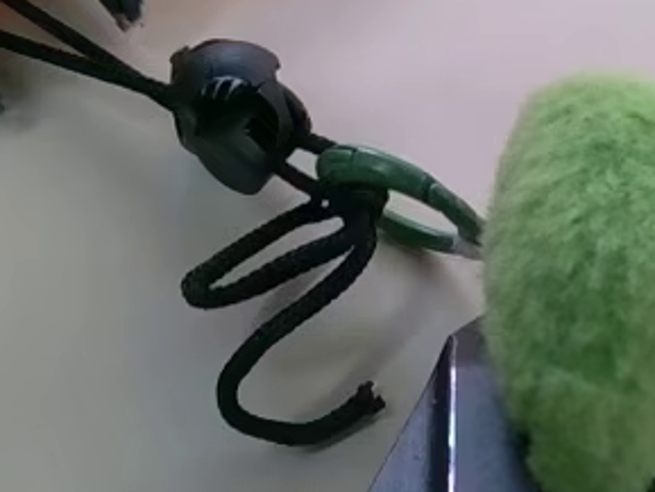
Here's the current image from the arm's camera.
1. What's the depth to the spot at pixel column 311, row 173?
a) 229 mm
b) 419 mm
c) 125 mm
c) 125 mm
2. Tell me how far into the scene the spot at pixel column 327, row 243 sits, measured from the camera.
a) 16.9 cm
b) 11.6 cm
b) 11.6 cm
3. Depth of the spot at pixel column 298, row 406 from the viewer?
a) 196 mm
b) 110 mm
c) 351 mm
b) 110 mm
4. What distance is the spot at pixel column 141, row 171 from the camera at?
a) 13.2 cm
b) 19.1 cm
a) 13.2 cm
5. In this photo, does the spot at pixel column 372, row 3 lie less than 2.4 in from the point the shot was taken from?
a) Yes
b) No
b) No
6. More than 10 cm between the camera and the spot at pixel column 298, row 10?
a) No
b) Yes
b) Yes
